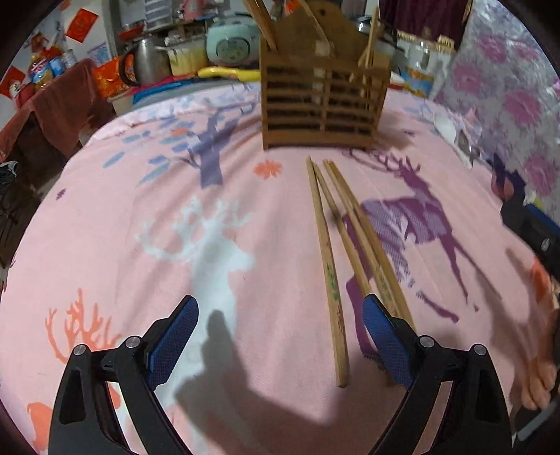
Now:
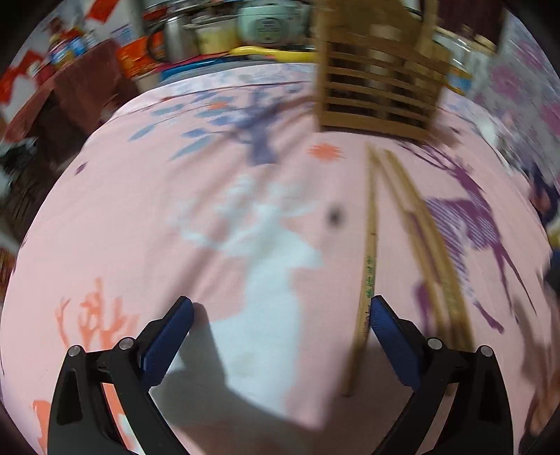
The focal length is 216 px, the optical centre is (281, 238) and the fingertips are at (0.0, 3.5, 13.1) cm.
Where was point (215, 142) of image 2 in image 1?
[172, 168]
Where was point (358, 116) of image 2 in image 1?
[302, 131]
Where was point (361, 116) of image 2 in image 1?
[305, 131]
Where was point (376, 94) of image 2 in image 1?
[317, 109]
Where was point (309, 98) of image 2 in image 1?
[260, 118]
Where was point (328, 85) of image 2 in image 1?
[269, 107]
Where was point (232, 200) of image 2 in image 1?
[185, 218]
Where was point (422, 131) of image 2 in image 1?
[368, 138]
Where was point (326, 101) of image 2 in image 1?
[269, 121]
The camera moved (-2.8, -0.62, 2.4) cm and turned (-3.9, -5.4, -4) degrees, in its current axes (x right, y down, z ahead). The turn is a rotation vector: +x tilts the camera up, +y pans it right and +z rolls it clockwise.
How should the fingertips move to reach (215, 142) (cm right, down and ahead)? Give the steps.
In image 1: (172, 168)
Lens distortion: too large to triangulate
Depth by eye ≈ 18.7 cm
Right of the camera ≈ -6.4 cm
Down from the camera ≈ -9.2 cm
From the fingertips = (right, down, depth) - fingertips = (-6.4, -9.2, 18.7) - (0.0, 3.5, 13.1) = (-6.4, -12.7, 5.6) cm
Would closing now pinch that exact spot? no
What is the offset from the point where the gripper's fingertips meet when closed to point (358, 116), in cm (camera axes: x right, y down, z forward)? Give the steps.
In image 1: (302, 131)
Lens distortion: too large to triangulate
Depth by eye ≈ 18.9 cm
Right of the camera ≈ 8.1 cm
Down from the camera ≈ -12.8 cm
From the fingertips = (right, down, depth) - fingertips = (8.1, -12.8, 18.9) - (0.0, 3.5, 13.1) = (8.1, -16.3, 5.8) cm
Would closing now pinch that exact spot? no
